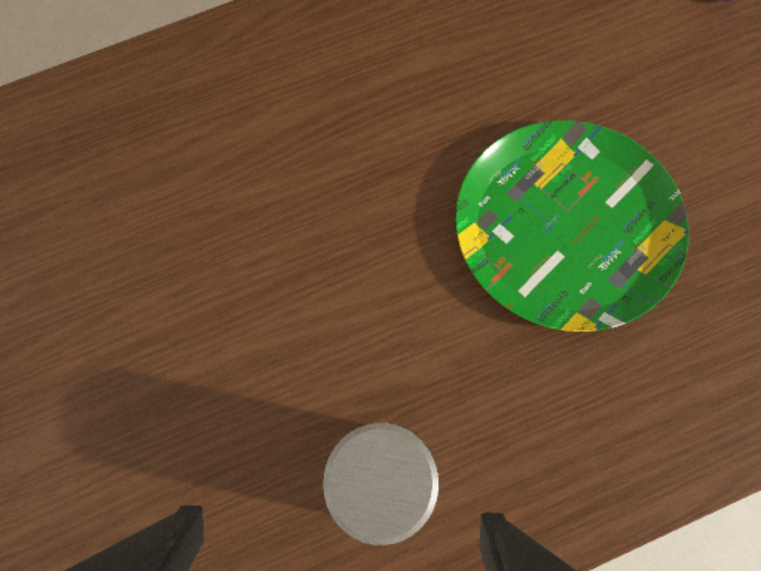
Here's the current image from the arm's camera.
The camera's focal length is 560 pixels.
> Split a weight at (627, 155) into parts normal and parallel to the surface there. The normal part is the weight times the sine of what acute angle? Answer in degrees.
57°
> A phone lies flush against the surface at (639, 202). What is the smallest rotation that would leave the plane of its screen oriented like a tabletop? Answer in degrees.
1°
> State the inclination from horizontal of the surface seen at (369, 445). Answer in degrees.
0°
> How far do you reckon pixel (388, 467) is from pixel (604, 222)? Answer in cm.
31 cm
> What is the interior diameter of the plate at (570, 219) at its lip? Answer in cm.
20 cm
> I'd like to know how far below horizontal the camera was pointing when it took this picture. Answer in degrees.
73°
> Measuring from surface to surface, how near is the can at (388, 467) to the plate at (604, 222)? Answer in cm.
13 cm
